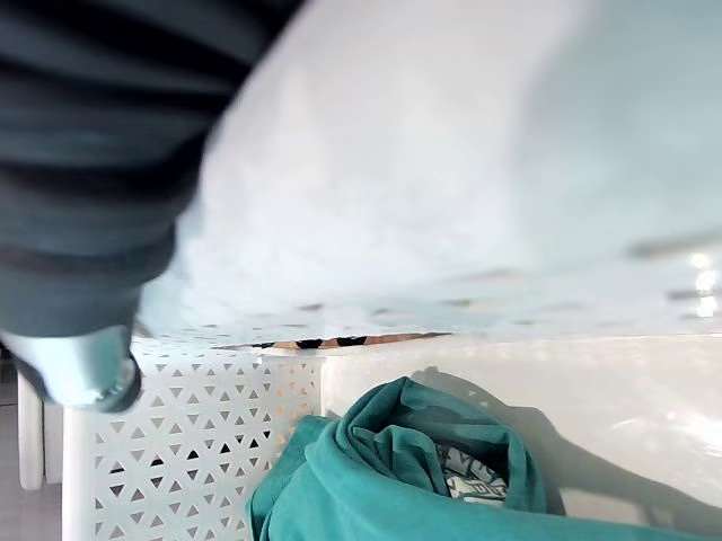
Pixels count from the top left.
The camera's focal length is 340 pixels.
The camera is separated from pixel (99, 209) by 2 inches.
The estimated depth of pixel (333, 373) from the camera is 11 inches.
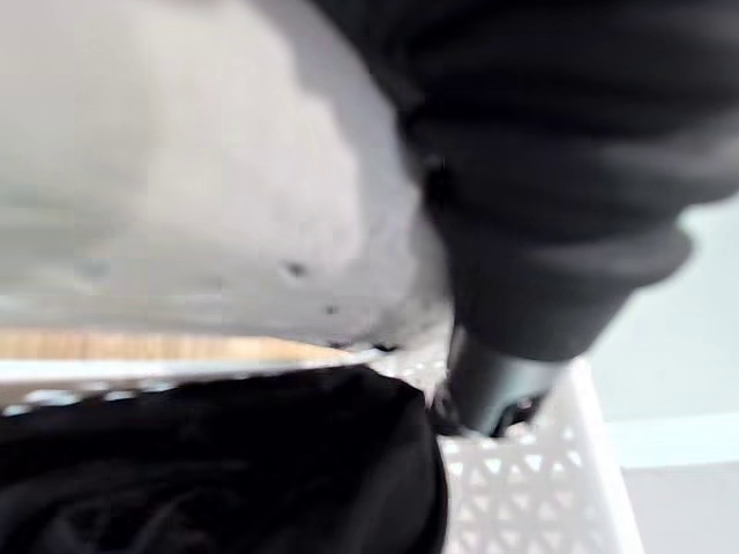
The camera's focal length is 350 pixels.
The camera is separated from the black garment @ (209, 462) by 4 inches.
The estimated depth of pixel (366, 491) from the camera is 3 inches.
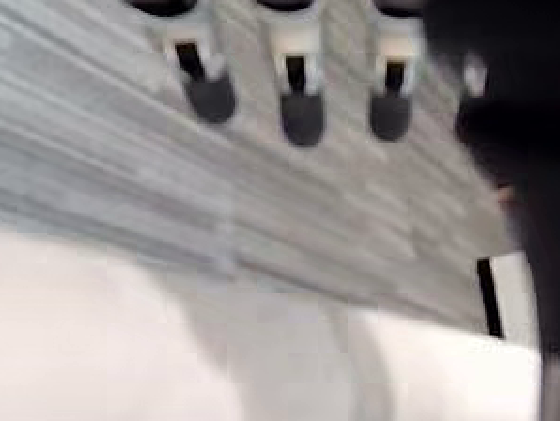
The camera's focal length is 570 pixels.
The camera is separated from pixel (491, 249) by 66 inches.
The estimated depth of pixel (312, 363) from the camera is 3 inches.
